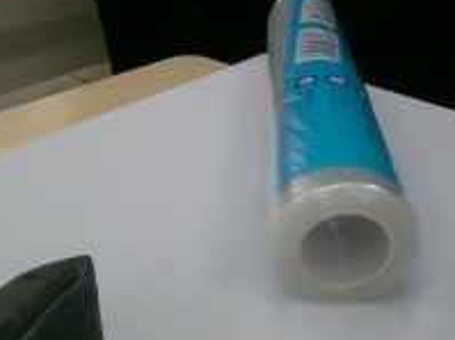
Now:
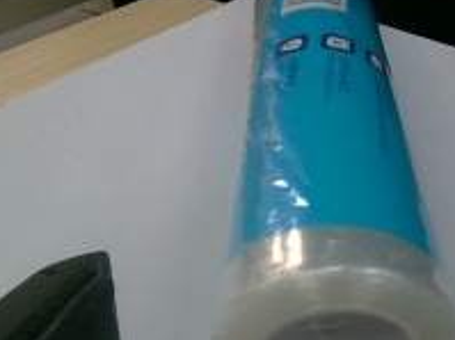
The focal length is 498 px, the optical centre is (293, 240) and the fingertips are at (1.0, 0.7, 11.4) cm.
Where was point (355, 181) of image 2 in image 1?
[352, 148]
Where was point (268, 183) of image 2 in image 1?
[298, 151]
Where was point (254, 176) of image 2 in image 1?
[287, 150]
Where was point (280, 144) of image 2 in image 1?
[304, 131]
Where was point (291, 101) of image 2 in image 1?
[309, 110]
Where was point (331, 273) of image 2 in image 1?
[342, 188]
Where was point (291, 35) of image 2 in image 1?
[305, 75]
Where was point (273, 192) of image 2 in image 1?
[302, 154]
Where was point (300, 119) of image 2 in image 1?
[317, 118]
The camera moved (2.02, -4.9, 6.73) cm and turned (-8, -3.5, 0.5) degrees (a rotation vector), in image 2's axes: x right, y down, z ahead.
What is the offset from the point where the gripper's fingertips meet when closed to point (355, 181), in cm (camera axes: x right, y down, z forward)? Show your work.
Match in image 1: (352, 148)
Lens distortion: small
Without the rotation = (352, 148) rotated by (8, 3.5, -0.5) degrees = (385, 72)
Parallax in y = 72 - 181 = -109 px
Pixels from centre = 72 - 240 = -168 px
Depth = (focal length * move down - pixels from centre * move ahead) / parallax = (498 * (-4.9) - (-168) * 6.73) / (-109) = (-2440.2 - (-1130.64)) / (-109) = -1309.56 / (-109) = 12.0 cm
Right of the camera = (x - centre x) * depth / focal length = (355 - 293) * 12.0 / 498 = 1.5 cm
Down from the camera = (y - centre y) * depth / focal length = (181 - 240) * 12.0 / 498 = -1.4 cm
From the fingertips = (right, down, depth) - fingertips = (1.5, -1.4, 12.0) - (1.0, 0.7, 11.4) = (0.5, -2.1, 0.6) cm
Between the fingers? no
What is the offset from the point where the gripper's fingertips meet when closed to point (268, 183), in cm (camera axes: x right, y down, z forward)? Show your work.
Match in image 1: (298, 151)
Lens distortion: small
Without the rotation = (298, 151) rotated by (8, 3.5, -0.5) degrees = (328, 76)
Parallax in y = 76 - 183 = -107 px
Pixels from centre = 76 - 240 = -164 px
Depth = (focal length * move down - pixels from centre * move ahead) / parallax = (498 * (-4.9) - (-164) * 6.73) / (-107) = (-2440.2 - (-1103.72)) / (-107) = -1336.48 / (-107) = 12.5 cm
Right of the camera = (x - centre x) * depth / focal length = (268 - 293) * 12.5 / 498 = -0.6 cm
Down from the camera = (y - centre y) * depth / focal length = (183 - 240) * 12.5 / 498 = -1.4 cm
From the fingertips = (right, down, depth) - fingertips = (-0.6, -1.4, 12.5) - (1.0, 0.7, 11.4) = (-1.6, -2.1, 1.1) cm
Between the fingers? no
